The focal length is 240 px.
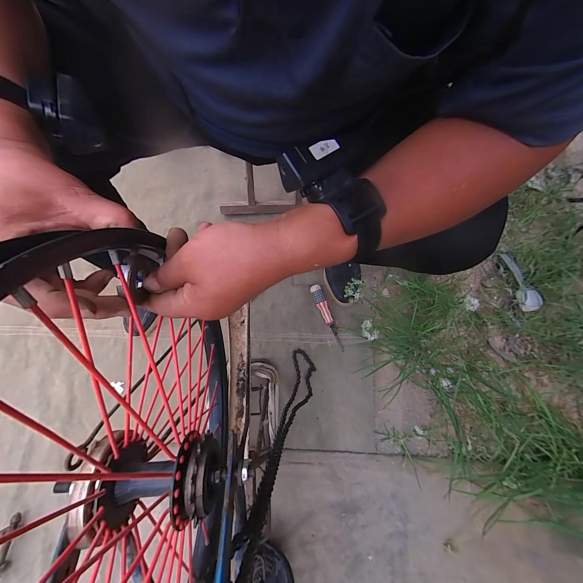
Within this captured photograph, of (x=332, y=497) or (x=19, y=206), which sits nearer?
(x=19, y=206)

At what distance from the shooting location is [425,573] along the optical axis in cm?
53.2

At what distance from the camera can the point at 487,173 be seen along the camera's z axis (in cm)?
19.0

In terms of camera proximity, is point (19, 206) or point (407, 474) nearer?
point (19, 206)

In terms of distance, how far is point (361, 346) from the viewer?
654 millimetres

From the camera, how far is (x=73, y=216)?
17.9 centimetres

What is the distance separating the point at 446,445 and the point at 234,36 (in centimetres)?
81.4

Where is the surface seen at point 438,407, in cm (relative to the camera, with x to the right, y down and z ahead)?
(36.6, 29.0, 61.1)

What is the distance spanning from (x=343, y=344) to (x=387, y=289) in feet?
0.678

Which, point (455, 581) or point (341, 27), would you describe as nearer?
point (341, 27)

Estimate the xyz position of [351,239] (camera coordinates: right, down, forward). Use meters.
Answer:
(0.046, -0.040, 0.190)

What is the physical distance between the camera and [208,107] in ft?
0.902

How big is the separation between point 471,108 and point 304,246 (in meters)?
0.154

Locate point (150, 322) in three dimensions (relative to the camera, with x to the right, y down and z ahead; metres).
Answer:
(-0.366, 0.081, 0.635)

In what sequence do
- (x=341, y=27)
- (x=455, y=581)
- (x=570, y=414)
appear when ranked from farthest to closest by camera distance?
(x=570, y=414)
(x=455, y=581)
(x=341, y=27)

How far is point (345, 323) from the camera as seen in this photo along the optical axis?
26.30 inches

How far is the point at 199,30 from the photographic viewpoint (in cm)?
18.2

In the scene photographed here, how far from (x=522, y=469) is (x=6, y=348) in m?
1.258

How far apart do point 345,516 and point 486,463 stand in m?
0.351

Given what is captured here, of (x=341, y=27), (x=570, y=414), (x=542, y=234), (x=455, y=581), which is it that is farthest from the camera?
(x=542, y=234)

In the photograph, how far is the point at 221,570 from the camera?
172 millimetres

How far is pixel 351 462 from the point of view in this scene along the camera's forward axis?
0.587 m

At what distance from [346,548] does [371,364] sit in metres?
0.407
